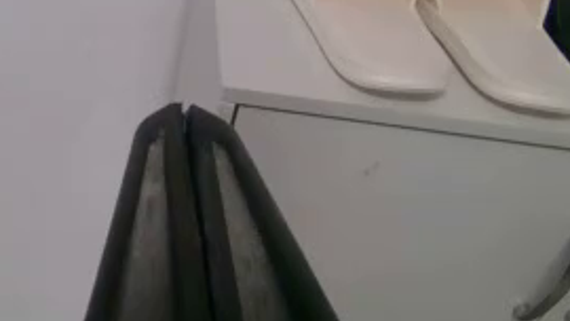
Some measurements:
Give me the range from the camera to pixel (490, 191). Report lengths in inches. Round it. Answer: About 15 inches.
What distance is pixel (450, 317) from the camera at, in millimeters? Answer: About 445 millimeters.
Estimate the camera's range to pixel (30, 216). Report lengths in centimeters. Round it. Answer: About 67 centimeters.
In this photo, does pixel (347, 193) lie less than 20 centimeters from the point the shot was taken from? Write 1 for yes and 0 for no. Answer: 0
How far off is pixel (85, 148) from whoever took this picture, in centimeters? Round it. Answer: About 63 centimeters.
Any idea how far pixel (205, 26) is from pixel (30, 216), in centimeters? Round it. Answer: About 36 centimeters.
